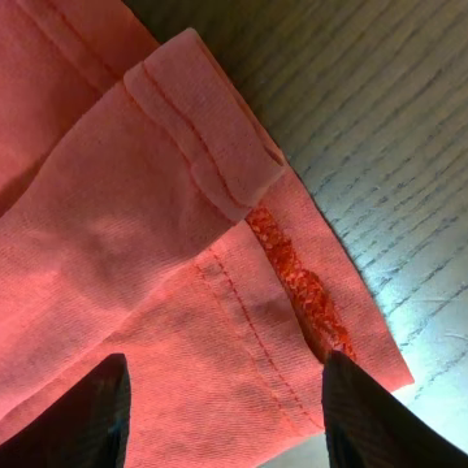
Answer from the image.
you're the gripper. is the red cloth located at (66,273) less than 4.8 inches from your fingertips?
Yes
